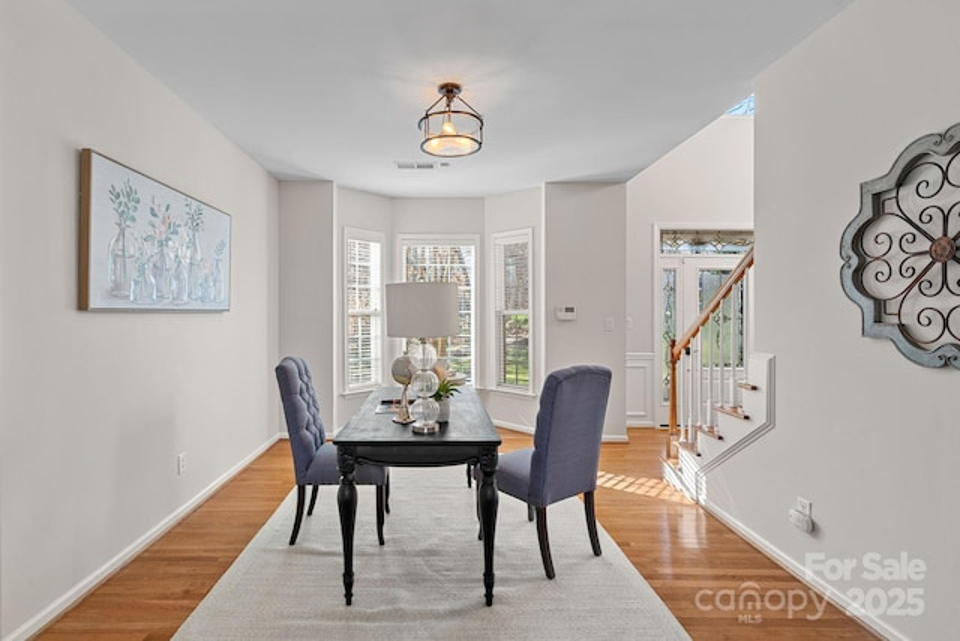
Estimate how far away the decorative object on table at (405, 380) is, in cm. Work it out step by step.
Edges: (403, 354), (403, 424)
Physical size ≈ 35.3 cm
Apparent size = 424 - 354 = 70 px
Focal length ≈ 510 px
Distance = focal length × physical size / apparent size = 510 × 35.3 / 70 = 257.2 cm
